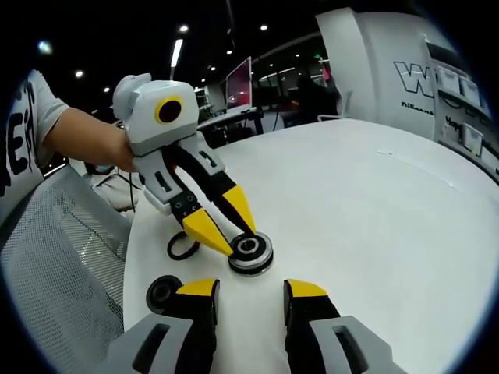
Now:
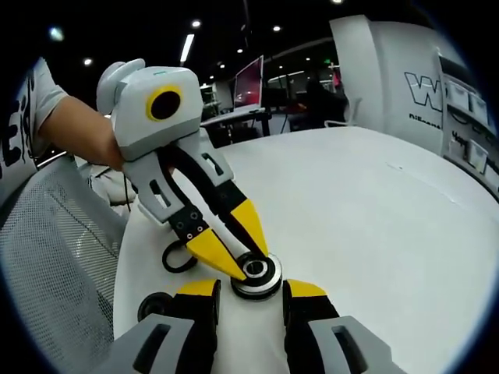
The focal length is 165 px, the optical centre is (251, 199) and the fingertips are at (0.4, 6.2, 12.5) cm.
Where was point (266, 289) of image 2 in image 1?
[258, 262]
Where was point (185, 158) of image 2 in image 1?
[185, 155]
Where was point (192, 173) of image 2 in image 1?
[191, 167]
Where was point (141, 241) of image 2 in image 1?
[148, 233]
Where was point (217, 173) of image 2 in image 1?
[211, 165]
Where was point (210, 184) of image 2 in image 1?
[205, 174]
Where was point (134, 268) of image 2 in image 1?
[142, 256]
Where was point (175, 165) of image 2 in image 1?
[178, 163]
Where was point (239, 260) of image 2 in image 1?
[234, 241]
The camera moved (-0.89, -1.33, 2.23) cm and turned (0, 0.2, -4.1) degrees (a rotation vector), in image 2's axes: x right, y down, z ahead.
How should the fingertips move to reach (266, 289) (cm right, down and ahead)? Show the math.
Same point in image 1: (258, 262)
Lens distortion: too large to triangulate
Depth ≈ 10.7 cm
Right of the camera ≈ 1.1 cm
Down from the camera ≈ 6.5 cm
From the fingertips = (right, down, depth) - fingertips = (1.1, 6.5, 10.7) - (0.4, 6.2, 12.5) = (0.7, 0.3, -1.8) cm
If I closed now, would that point be between the fingertips? yes
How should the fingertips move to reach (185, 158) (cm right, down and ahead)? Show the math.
Same point in image 1: (185, 155)
Lens distortion: small
Without the rotation = (185, 155) rotated by (0, -0.2, 4.1) degrees = (188, 150)
Parallax in y = 150 - 158 = -8 px, too small to triangulate
Depth ≈ 13.2 cm
Right of the camera ≈ -5.7 cm
Down from the camera ≈ -3.5 cm
From the fingertips = (right, down, depth) - fingertips = (-5.7, -3.5, 13.2) - (0.4, 6.2, 12.5) = (-6.1, -9.7, 0.7) cm
If I closed now, would that point be between the fingertips? no
